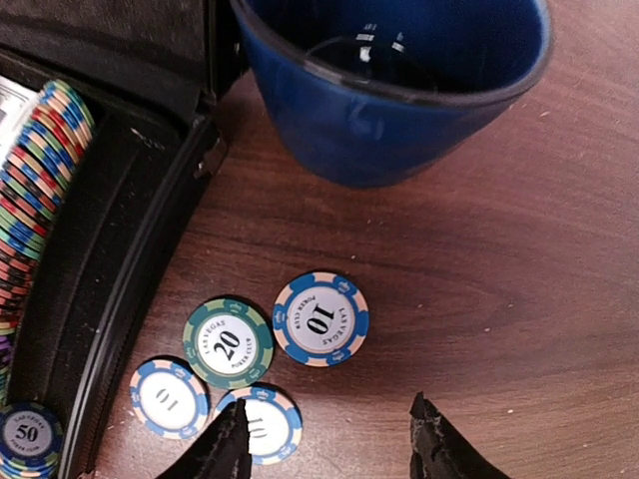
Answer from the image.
> If a curtain were drawn across the photo starting from the right edge, would the black case near [150, 64] be hidden before the centre is?
Options: no | yes
no
> If you stood behind the camera looking the way it points, which hand would be on the side of the black case near [150, 64]: left or right?
Options: right | left
left
